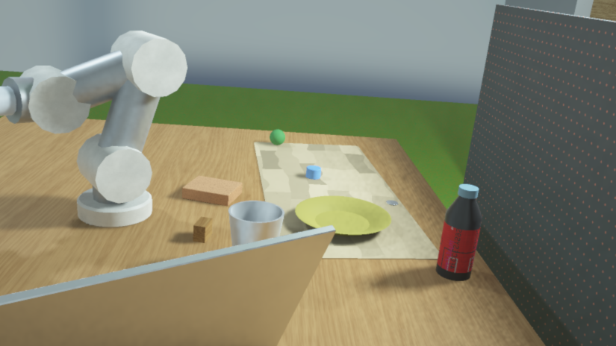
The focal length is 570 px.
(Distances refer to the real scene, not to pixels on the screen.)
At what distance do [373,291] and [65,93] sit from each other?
60.1cm

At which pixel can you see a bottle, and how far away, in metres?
(460, 236), 0.898 metres

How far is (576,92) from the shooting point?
117.5cm

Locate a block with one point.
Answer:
(202, 230)

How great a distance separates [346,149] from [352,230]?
54.0 centimetres

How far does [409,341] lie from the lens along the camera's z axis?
0.756m

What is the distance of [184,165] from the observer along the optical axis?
1340mm

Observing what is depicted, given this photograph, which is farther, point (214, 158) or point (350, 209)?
point (214, 158)

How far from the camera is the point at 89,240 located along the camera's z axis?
0.950m

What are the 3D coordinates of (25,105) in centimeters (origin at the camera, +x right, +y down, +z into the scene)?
(-45.8, -10.9, 92.7)

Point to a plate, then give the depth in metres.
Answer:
(343, 215), 1.125 metres

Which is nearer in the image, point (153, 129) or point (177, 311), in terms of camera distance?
point (177, 311)

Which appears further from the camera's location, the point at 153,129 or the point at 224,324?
the point at 153,129

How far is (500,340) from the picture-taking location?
0.776 metres

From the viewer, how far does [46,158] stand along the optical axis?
131.0 centimetres

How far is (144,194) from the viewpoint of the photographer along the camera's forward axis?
1.063m

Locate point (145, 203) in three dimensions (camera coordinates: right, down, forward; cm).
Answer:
(-29.3, 5.5, 103.1)

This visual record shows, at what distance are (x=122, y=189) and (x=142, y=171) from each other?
4.7cm

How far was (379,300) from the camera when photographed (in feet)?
2.776

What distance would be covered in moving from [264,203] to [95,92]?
1.155 ft

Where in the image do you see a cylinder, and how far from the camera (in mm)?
(313,172), 1312 mm
